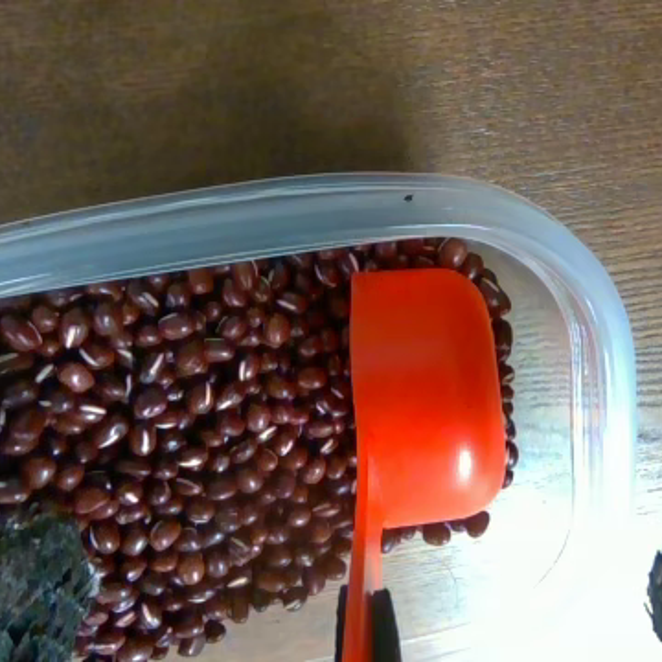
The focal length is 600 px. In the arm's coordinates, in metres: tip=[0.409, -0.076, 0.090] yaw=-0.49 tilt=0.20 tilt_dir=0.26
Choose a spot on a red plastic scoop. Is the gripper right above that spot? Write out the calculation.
Red plastic scoop: pixel (422, 331)
Going straight down, the gripper lands at: (347, 416)
Offset right in the image ≈ 0.014 m
Offset up in the image ≈ 0.025 m
Image right, in the arm's axes = (cos(yaw), sin(yaw)) = (cos(-0.49), sin(-0.49)) = (0.882, -0.471)
Image up, in the arm's axes = (-sin(yaw), cos(yaw)) = (0.471, 0.882)
Move = offset right × image right + offset up × image up = 0.014 × (0.882, -0.471) + 0.025 × (0.471, 0.882) = (0.024, 0.015) m
Goal = tip + move = (0.409, -0.076) + (0.024, 0.015) = (0.433, -0.061) m
Length of the move = √(0.024² + 0.015²) = 0.028 m
Lined up (within 0.02 m)? 0.028 ≥ 0.02, so no
